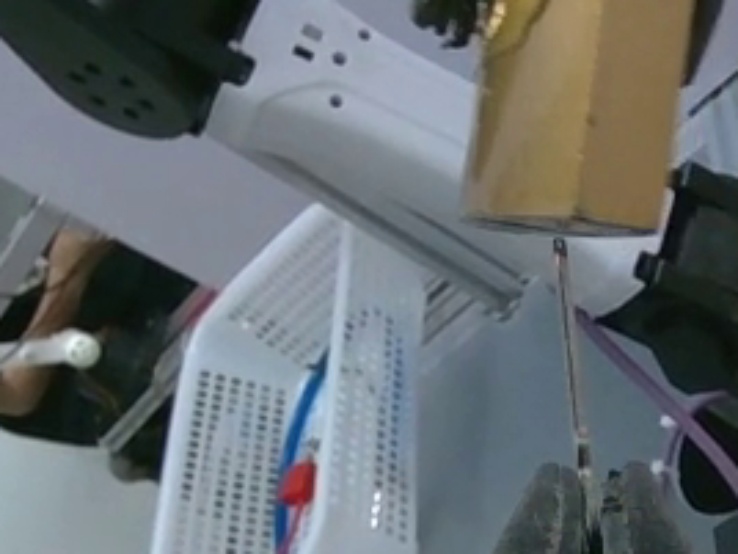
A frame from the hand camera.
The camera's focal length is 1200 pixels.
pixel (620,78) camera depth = 10.3 cm
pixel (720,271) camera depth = 52.1 cm
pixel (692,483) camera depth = 63.8 cm
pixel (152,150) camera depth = 106.7 cm
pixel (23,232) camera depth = 127.3 cm
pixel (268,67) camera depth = 48.7 cm
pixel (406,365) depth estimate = 94.2 cm
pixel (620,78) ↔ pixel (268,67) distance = 39.4 cm
